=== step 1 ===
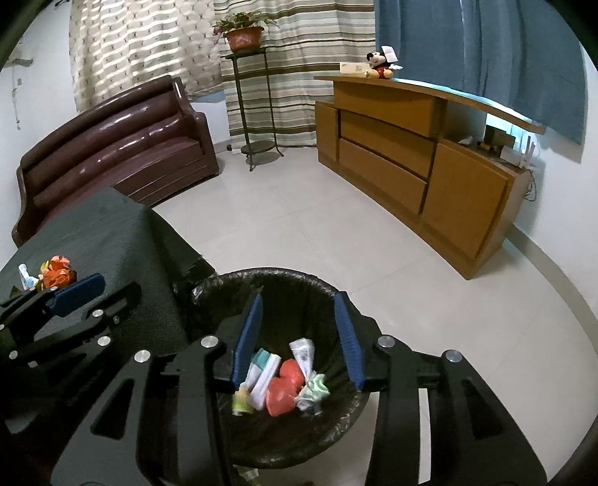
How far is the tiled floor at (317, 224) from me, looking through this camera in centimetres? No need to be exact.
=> 110cm
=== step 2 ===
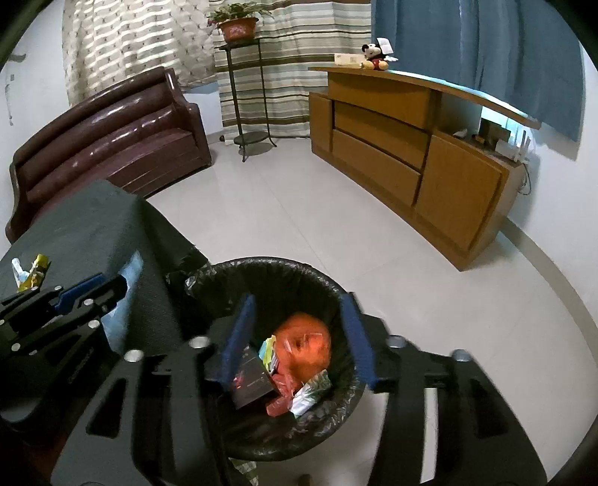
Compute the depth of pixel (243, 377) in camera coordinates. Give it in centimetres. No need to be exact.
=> 23cm
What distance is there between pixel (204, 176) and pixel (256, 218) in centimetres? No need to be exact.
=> 69cm
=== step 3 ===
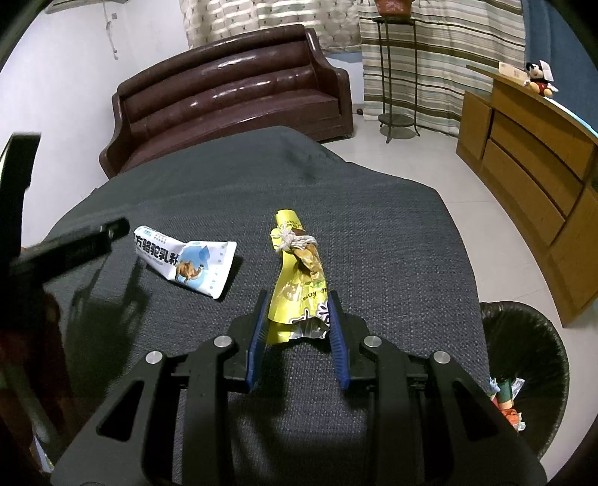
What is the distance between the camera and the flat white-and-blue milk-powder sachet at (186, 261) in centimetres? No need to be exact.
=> 15cm
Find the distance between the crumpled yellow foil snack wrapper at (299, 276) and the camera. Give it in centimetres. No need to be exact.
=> 11cm
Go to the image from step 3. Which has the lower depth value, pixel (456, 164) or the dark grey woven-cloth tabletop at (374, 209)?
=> the dark grey woven-cloth tabletop at (374, 209)
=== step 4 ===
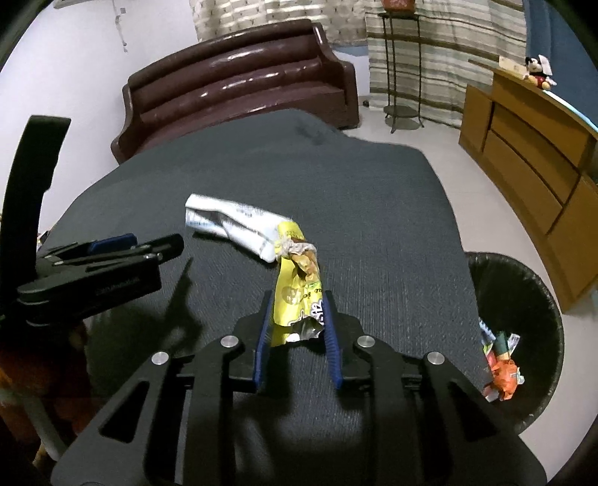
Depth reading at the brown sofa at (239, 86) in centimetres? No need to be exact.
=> 145cm
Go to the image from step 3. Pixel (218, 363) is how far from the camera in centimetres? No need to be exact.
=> 6cm
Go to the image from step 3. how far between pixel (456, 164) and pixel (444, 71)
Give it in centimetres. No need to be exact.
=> 74cm
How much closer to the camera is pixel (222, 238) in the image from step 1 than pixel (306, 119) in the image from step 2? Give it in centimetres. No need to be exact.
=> 62cm
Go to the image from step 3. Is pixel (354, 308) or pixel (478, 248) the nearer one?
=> pixel (354, 308)
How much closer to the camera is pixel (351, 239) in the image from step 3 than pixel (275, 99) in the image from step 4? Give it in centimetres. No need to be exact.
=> 118cm
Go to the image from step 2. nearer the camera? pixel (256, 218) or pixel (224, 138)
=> pixel (256, 218)
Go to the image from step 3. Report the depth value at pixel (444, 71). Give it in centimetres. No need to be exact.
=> 105cm
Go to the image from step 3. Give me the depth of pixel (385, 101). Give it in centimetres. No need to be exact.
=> 146cm
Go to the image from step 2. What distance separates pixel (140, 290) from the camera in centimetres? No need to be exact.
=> 18cm
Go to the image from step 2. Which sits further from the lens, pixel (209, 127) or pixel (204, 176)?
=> pixel (209, 127)
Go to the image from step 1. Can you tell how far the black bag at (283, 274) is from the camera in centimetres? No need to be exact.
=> 28cm
